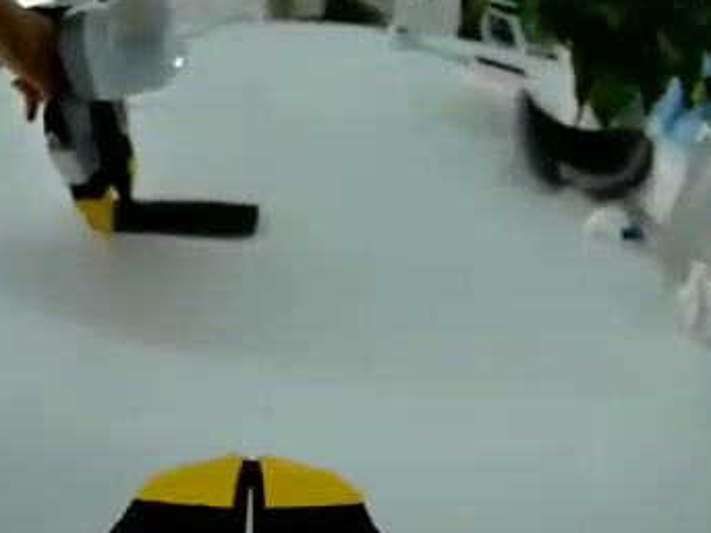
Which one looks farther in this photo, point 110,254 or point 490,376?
point 110,254

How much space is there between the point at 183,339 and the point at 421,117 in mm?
437

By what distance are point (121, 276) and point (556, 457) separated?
1.052ft

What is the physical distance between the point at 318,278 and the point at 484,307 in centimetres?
12.3

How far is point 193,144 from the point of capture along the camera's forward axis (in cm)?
45.1

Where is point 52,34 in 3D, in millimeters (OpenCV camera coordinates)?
(-187, -153, 204)

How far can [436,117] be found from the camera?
0.563 metres

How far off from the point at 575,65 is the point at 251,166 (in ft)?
1.338

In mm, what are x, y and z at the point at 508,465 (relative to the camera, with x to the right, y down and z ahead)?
(92, 110, 222)

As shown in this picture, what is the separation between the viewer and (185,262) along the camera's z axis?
0.310 m

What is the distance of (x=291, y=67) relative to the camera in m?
0.683

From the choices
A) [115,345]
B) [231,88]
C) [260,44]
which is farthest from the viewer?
[260,44]

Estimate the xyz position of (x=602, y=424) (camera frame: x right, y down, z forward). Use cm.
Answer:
(16.9, 10.1, 24.4)

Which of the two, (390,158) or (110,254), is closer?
(110,254)

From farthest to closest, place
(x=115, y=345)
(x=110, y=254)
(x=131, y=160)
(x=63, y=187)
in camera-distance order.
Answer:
(x=63, y=187), (x=131, y=160), (x=110, y=254), (x=115, y=345)

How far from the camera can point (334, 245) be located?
0.343 metres

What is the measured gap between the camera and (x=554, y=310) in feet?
1.038

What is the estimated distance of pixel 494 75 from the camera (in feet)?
2.506

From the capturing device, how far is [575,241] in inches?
15.19

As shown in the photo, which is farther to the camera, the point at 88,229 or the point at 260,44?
the point at 260,44

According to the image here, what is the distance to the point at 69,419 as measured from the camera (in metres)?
0.201

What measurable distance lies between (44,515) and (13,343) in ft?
0.431

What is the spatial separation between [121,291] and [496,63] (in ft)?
2.760
